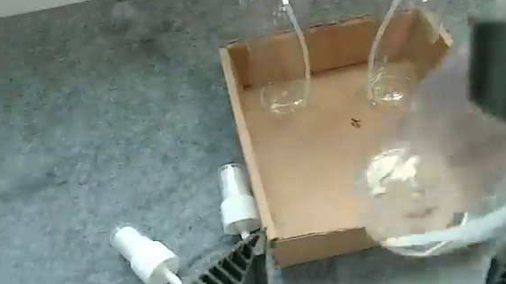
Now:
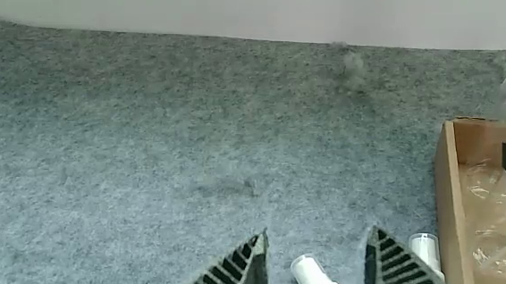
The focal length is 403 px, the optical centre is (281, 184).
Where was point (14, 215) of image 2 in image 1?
out of view
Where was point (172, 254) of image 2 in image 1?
out of view
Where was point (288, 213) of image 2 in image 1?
[101, 189]
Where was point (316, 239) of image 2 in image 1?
[135, 206]
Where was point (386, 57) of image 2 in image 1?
out of view
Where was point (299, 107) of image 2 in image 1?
[88, 75]
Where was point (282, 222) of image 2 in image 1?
[97, 201]
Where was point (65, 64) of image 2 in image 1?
out of view
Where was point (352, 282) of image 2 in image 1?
[179, 233]
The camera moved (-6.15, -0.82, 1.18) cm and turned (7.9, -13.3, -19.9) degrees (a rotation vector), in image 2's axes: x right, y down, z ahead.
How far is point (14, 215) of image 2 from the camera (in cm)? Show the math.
In image 1: out of view, so can't triangulate
Depth by eye ~ 28.4 cm
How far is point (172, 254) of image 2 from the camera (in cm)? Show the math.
In image 1: out of view, so can't triangulate
Depth by eye ~ 26.1 cm
